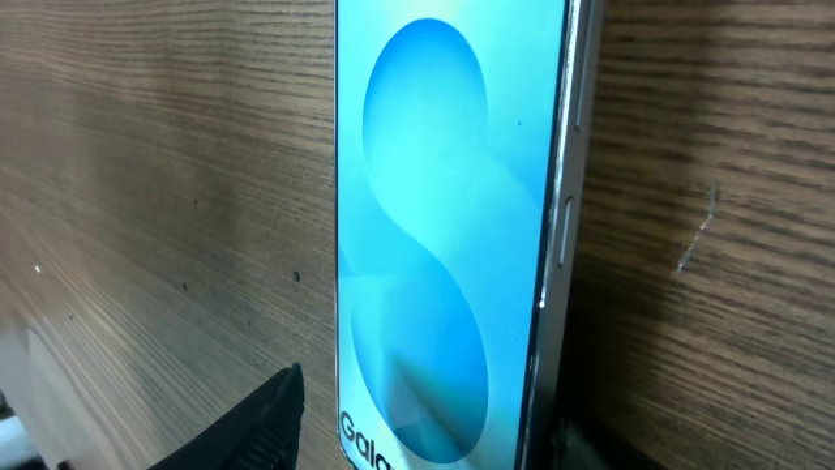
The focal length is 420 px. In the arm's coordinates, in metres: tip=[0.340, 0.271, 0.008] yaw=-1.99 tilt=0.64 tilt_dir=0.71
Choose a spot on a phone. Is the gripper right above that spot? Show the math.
Phone: at (465, 72)
Going straight down, the gripper lands at: (412, 389)
Offset right in the image ≈ 0.014 m
Offset up in the image ≈ 0.065 m
Image right, in the arm's axes = (cos(yaw), sin(yaw)) = (cos(-1.99), sin(-1.99)) = (-0.407, -0.913)
Image up, in the arm's axes = (-sin(yaw), cos(yaw)) = (0.913, -0.407)
Move = offset right × image right + offset up × image up = 0.014 × (-0.407, -0.913) + 0.065 × (0.913, -0.407) = (0.054, -0.039) m
New position = tip + move = (0.340, 0.271) + (0.054, -0.039) = (0.394, 0.232) m
Length of the move = √(0.054² + (-0.039)²) = 0.067 m
Lined up (within 0.02 m)? 0.067 ≥ 0.02, so no
